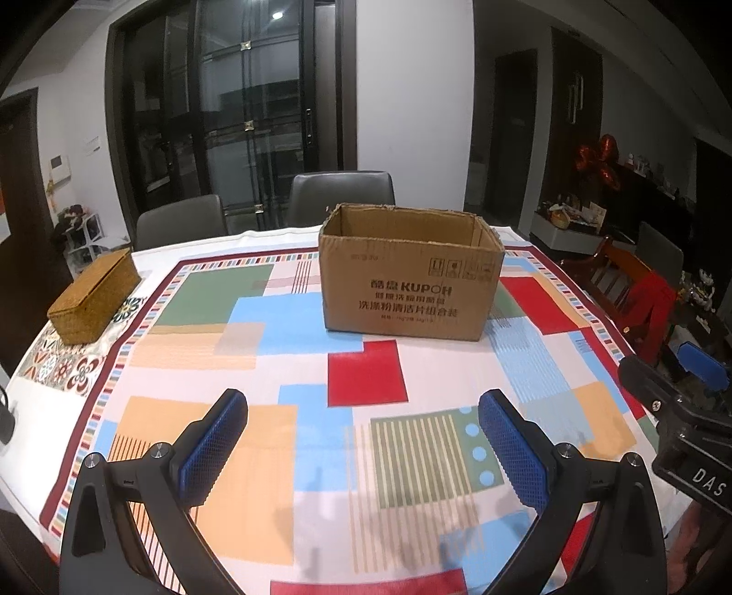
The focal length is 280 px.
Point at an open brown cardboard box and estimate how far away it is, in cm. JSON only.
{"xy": [407, 275], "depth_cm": 34.2}
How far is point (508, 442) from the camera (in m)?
0.080
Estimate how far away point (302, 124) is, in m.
1.223
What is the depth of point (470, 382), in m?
0.342
